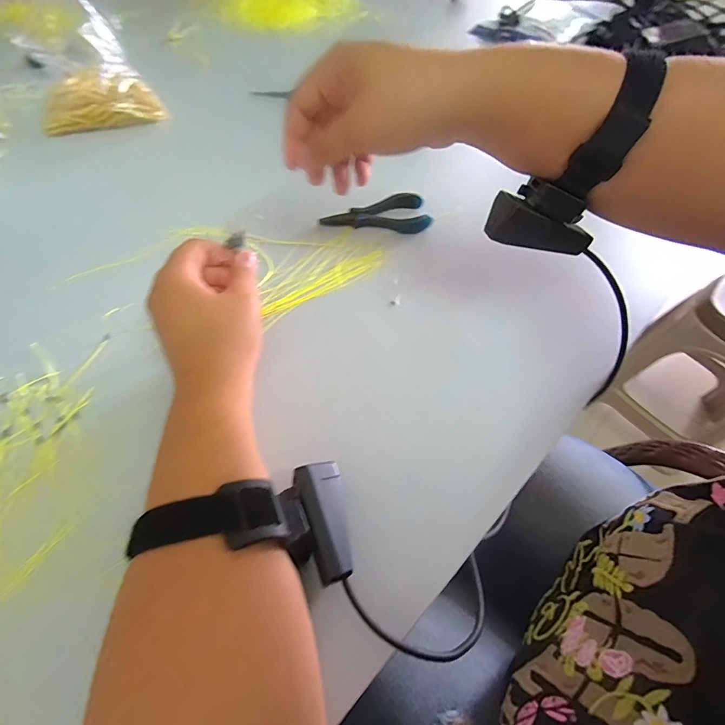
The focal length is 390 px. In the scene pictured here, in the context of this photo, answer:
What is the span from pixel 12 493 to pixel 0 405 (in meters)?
0.07

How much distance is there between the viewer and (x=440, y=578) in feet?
1.06

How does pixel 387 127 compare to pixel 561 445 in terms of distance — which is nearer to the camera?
pixel 387 127

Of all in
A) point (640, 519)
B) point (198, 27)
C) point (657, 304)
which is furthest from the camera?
point (657, 304)

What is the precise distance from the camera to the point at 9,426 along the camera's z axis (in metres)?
0.28

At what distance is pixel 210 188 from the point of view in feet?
2.46

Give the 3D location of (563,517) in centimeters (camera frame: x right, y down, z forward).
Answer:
(22.9, 17.6, 44.0)

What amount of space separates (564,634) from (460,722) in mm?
166

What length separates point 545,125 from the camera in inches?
8.96

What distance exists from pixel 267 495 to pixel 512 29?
909mm

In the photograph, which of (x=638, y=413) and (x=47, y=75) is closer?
(x=47, y=75)

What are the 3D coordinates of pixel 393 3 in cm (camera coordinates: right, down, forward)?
(7.2, -84.3, 90.8)

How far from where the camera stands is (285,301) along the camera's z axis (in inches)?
14.24

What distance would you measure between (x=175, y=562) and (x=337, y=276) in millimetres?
280

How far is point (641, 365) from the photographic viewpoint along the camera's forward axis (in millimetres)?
1036

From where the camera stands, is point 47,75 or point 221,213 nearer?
point 47,75

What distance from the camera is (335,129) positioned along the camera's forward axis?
27.8 centimetres

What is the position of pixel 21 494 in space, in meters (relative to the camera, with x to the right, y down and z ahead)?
(-0.229, 0.088, 0.259)

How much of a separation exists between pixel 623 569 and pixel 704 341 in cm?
94.0

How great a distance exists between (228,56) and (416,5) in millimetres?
511

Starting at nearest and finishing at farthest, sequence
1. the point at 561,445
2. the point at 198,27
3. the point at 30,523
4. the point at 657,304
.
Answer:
the point at 30,523, the point at 561,445, the point at 198,27, the point at 657,304

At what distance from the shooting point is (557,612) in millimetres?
274

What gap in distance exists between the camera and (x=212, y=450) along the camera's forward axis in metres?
0.22
